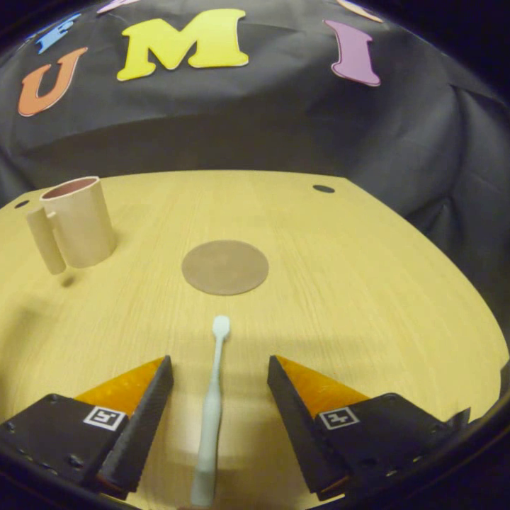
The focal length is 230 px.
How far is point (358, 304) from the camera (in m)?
0.189
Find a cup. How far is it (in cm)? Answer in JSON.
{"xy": [78, 221], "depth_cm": 20.1}
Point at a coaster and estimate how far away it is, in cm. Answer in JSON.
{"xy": [224, 267], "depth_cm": 23.9}
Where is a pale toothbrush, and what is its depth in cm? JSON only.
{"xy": [212, 397], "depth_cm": 12.0}
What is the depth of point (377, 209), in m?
0.399
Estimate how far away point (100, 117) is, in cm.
44.6
